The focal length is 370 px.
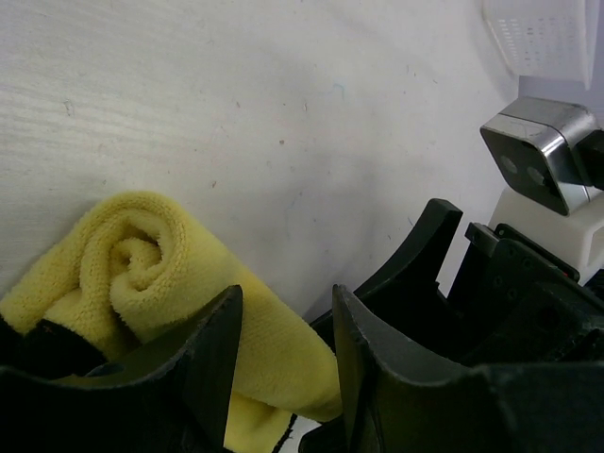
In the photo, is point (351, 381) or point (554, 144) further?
point (554, 144)

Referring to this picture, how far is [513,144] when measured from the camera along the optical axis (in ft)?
0.480

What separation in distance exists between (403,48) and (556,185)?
8.13 inches

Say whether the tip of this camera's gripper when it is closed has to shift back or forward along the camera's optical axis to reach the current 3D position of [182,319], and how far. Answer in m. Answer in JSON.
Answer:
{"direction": "back", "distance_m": 0.030}

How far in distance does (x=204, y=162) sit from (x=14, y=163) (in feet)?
0.221

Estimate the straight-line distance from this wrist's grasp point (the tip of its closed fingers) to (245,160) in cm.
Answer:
6.9

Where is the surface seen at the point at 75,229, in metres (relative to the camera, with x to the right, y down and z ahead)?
(-0.074, 0.000, 0.115)

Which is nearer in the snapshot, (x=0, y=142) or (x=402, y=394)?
(x=402, y=394)

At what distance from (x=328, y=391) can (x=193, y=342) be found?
100 mm

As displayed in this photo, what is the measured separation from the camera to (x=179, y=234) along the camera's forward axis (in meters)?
0.117

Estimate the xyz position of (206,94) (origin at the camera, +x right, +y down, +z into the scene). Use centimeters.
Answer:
(-4.4, -5.8, 15.9)

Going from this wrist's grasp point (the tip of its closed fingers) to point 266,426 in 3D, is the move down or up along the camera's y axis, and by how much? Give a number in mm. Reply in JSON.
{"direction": "down", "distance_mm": 70}

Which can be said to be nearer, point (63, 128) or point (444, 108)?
point (63, 128)

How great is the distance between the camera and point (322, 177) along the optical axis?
0.226 metres

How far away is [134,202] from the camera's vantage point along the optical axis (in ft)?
0.389

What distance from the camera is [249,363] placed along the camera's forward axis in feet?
0.487

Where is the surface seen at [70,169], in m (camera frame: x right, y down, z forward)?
(-0.079, -0.020, 0.120)

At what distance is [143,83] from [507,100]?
607 millimetres

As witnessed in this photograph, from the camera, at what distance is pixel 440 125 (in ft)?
1.219

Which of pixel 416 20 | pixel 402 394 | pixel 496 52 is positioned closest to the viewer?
pixel 402 394

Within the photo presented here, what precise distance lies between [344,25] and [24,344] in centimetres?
23.4

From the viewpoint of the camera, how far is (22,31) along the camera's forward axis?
10.9 cm

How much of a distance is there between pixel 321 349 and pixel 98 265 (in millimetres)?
99

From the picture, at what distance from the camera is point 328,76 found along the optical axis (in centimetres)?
22.5

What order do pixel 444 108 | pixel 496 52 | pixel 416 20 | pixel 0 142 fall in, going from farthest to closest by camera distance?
pixel 496 52
pixel 444 108
pixel 416 20
pixel 0 142

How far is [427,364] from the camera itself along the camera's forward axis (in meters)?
0.071

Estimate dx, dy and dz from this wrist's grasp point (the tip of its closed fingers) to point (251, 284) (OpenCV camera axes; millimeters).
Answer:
(-15, -2, 2)
